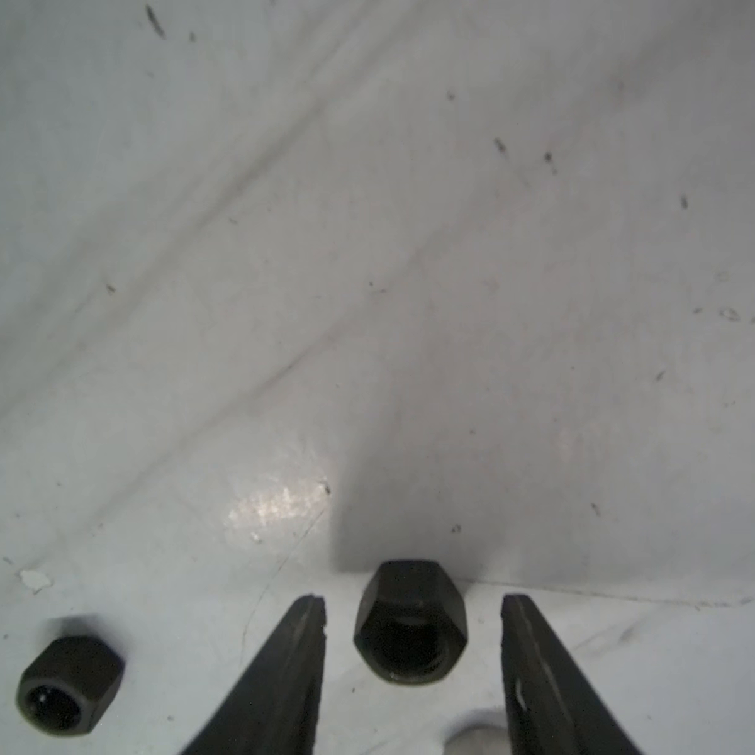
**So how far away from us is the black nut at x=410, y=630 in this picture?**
0.096 m.

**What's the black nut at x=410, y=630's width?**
0.024 m.

